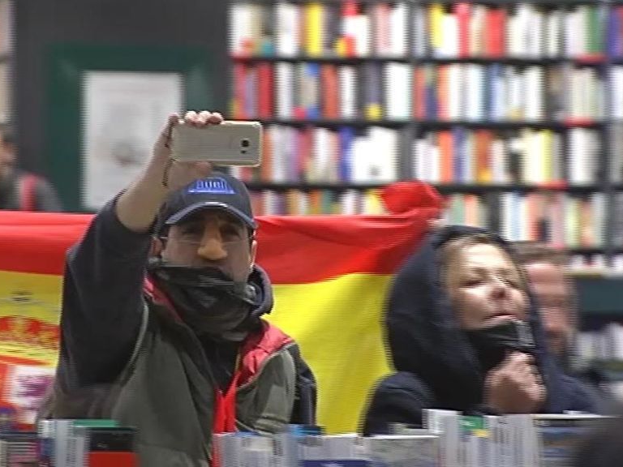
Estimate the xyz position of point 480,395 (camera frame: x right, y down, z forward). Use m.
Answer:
(0.25, 0.24, 4.50)

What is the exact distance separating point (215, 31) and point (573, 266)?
303 cm

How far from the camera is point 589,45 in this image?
49.1 ft

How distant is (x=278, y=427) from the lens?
4367 mm

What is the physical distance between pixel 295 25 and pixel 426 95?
2.43ft

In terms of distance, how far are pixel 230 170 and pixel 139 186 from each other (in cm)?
796

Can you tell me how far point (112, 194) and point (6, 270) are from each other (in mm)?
5800

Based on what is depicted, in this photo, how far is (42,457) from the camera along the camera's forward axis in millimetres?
3676

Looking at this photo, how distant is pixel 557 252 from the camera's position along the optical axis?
282 inches

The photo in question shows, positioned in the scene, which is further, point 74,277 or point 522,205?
point 522,205

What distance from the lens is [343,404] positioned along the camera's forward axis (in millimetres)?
5699

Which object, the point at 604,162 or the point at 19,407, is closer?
the point at 19,407

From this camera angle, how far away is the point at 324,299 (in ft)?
19.2

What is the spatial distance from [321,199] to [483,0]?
49.5 inches

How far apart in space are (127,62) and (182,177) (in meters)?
7.69

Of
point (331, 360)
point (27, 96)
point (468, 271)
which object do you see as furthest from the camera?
point (27, 96)

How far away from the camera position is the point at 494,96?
15.0m

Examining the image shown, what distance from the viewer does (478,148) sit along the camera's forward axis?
14905 mm

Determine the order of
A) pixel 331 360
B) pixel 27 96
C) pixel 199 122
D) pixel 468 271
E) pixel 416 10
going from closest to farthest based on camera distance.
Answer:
1. pixel 199 122
2. pixel 468 271
3. pixel 331 360
4. pixel 27 96
5. pixel 416 10

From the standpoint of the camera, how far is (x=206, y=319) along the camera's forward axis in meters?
4.39

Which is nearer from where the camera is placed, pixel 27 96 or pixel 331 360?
pixel 331 360

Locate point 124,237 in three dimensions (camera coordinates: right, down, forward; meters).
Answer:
(-0.25, 0.00, 4.13)

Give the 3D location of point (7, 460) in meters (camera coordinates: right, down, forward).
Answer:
(-0.36, 0.27, 3.61)
